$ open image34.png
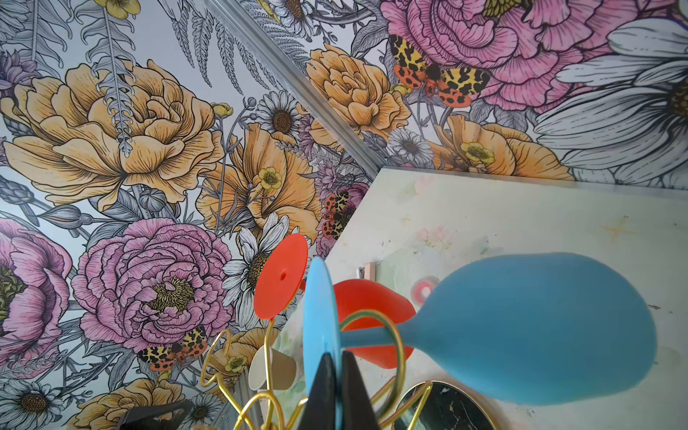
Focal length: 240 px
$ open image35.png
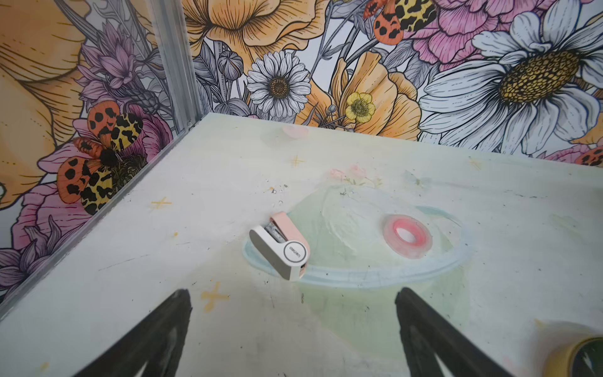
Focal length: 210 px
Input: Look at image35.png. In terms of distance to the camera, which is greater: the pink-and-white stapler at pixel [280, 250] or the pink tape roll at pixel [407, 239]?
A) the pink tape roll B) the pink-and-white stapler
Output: A
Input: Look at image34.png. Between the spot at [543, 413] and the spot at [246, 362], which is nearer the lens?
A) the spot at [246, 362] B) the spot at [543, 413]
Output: B
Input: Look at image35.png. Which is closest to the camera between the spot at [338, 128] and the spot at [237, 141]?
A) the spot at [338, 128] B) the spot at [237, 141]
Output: B
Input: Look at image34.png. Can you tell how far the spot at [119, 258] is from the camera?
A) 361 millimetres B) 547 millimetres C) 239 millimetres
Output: B
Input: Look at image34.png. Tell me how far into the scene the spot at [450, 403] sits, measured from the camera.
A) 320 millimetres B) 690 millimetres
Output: A
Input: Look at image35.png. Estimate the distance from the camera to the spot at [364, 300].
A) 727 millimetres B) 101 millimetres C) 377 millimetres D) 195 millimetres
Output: D
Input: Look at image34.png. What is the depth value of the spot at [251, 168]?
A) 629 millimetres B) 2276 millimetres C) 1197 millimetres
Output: A
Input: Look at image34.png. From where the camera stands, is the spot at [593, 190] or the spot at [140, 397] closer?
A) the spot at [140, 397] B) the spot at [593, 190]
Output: B
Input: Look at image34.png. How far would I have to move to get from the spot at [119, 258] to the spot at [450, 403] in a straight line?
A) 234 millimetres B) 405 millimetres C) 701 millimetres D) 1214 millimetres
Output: C
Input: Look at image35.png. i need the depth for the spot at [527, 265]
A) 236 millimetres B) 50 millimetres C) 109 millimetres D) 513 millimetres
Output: A
